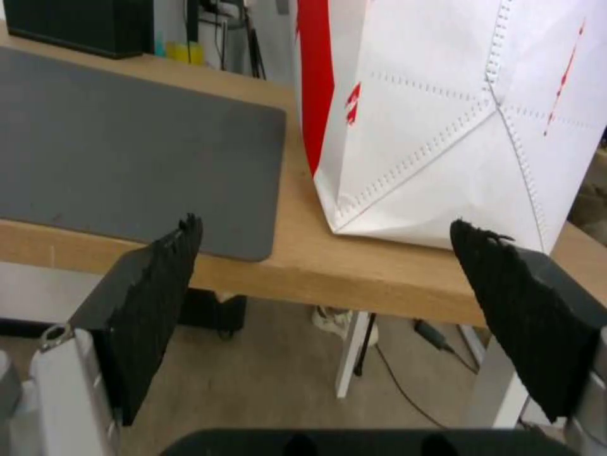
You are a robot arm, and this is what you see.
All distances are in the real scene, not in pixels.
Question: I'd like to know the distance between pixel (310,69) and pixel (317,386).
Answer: Approximately 1.013m.

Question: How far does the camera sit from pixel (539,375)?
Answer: Somewhere near 0.083m.

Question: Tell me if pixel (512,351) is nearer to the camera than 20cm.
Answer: Yes.

